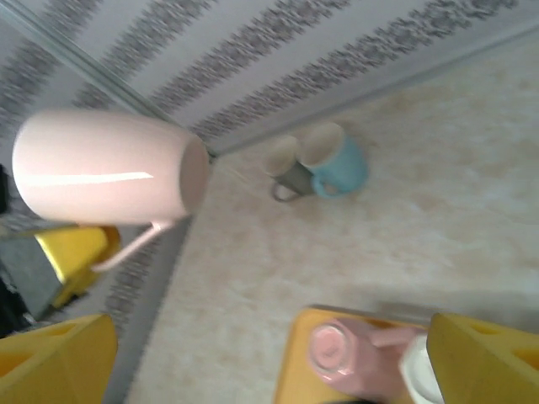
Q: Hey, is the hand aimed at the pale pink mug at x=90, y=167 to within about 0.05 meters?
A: No
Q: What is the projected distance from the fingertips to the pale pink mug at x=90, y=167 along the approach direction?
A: 0.118 meters
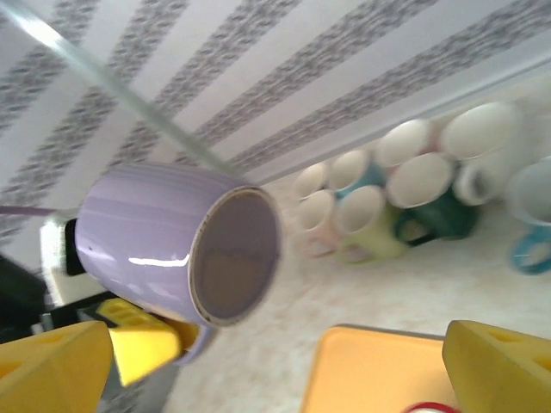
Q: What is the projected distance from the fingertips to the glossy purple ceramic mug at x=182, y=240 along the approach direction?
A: 0.056 meters
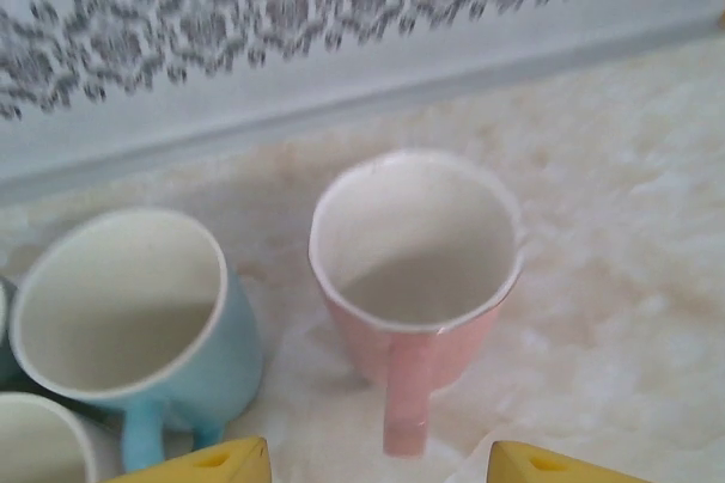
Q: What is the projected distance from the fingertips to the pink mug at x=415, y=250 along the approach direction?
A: 0.143 meters
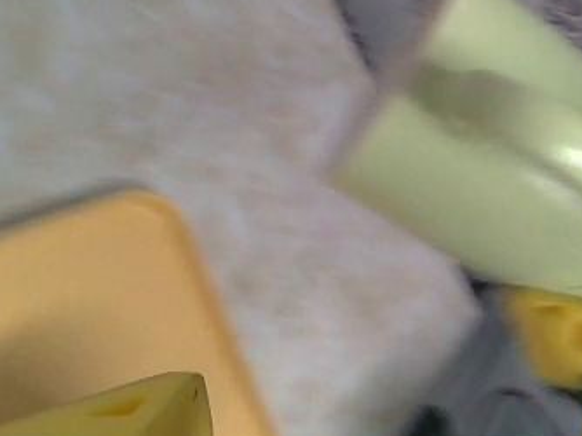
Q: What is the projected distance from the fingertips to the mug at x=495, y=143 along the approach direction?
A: 0.092 meters
